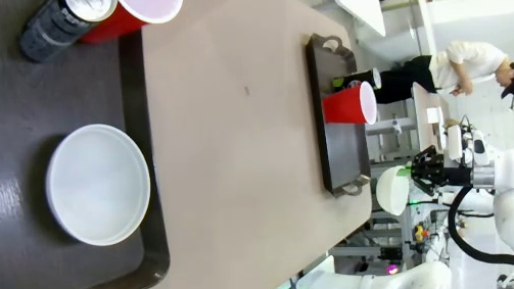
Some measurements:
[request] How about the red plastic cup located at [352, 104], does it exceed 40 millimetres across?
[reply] yes
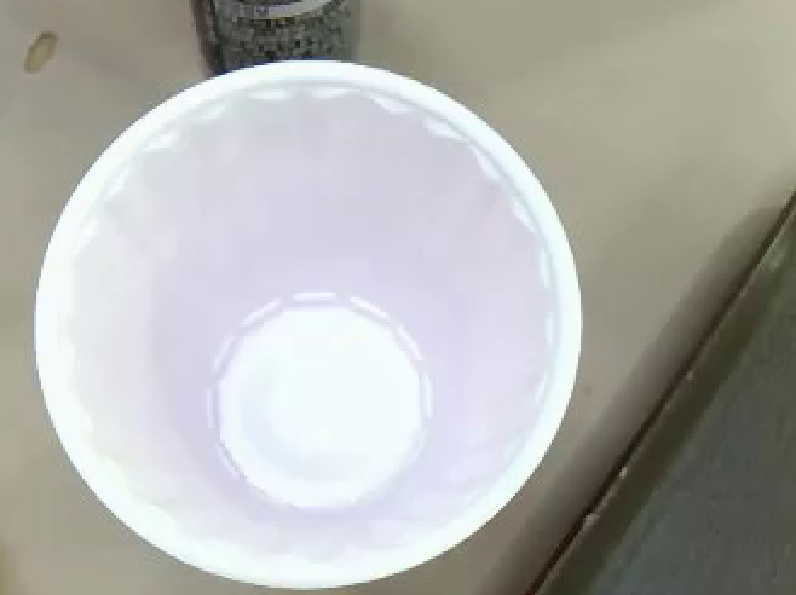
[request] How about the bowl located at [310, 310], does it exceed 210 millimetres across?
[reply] no
